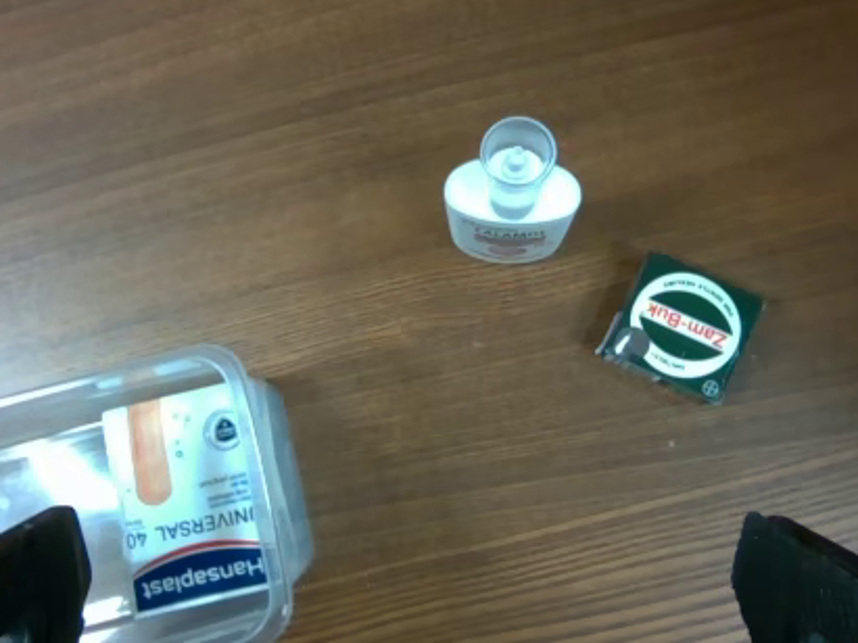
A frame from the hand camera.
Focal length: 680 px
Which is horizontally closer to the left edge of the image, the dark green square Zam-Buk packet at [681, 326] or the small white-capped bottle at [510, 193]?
The small white-capped bottle.
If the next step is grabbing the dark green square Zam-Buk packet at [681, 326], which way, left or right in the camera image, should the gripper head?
Right.
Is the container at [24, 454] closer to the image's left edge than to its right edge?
Yes.
